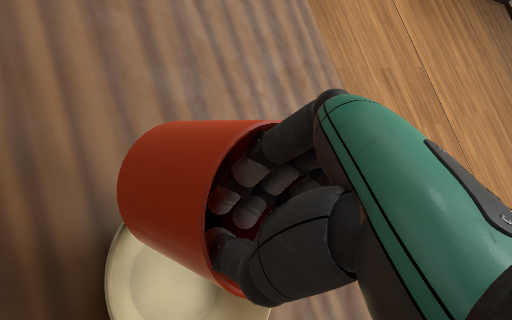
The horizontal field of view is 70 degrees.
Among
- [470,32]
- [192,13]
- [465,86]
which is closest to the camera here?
[192,13]

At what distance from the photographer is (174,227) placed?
17.2 centimetres

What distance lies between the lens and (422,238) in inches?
3.06

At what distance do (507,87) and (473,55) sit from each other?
0.721 meters

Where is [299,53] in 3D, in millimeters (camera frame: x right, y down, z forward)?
(64, -156, 537)

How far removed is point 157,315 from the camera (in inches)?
11.32

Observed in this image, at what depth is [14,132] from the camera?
277 mm

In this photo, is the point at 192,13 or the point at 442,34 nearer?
the point at 192,13

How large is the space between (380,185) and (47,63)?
1.026 feet

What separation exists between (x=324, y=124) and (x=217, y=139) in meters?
0.062

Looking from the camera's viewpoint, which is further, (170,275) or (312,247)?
(170,275)

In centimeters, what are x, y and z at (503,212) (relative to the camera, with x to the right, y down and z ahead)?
(5.7, 1.2, 8.5)

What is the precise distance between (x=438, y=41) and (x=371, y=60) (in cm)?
126.0

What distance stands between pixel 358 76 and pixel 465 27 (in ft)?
7.998

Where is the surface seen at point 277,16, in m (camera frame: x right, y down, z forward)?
(0.031, -0.210, 0.536)

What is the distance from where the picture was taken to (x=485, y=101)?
10.893 feet

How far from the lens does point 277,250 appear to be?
108mm

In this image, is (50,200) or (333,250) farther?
(50,200)

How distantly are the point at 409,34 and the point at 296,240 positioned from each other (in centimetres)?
305.5

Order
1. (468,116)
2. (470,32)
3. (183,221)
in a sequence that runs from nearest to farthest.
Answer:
(183,221), (468,116), (470,32)

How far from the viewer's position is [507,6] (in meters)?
5.335

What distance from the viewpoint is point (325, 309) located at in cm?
40.2

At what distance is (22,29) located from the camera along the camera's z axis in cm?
30.6
